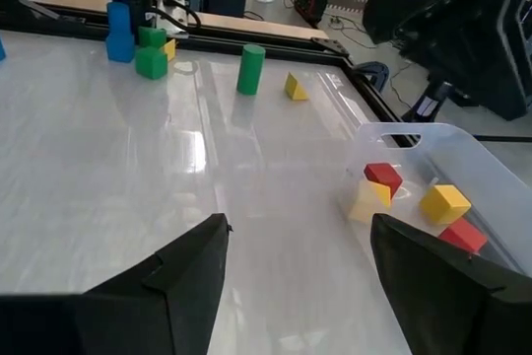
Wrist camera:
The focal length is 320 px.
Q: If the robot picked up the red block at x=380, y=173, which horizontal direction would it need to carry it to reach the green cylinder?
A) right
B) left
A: B
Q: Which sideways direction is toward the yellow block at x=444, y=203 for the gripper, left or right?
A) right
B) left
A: A
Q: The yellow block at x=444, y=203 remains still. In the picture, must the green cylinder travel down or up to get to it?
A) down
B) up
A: A
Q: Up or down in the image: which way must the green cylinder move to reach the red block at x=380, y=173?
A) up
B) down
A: B
